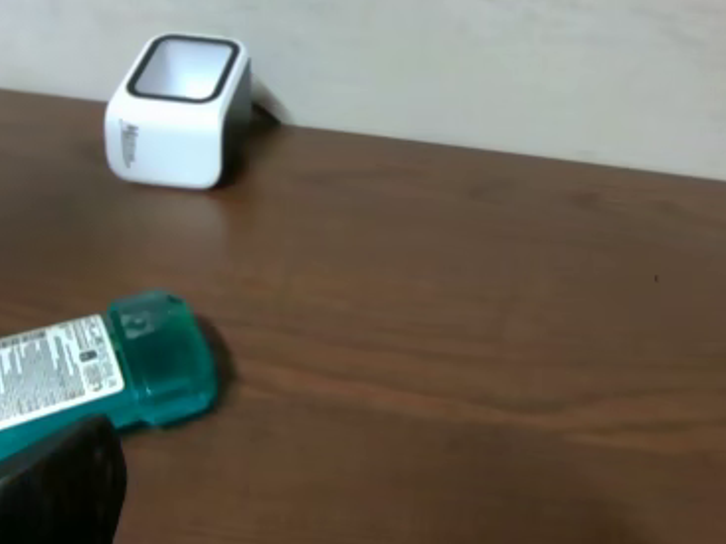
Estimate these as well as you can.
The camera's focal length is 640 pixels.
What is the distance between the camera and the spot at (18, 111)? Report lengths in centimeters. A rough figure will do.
Around 61 cm.
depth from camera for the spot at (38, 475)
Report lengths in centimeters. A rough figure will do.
Around 8 cm.
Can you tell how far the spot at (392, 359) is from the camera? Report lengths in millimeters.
Around 355 mm.
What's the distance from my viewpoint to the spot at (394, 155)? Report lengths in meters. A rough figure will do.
Around 0.57 m.
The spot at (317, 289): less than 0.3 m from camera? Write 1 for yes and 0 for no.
0
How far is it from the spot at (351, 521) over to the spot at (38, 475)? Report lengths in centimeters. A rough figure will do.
Around 21 cm.
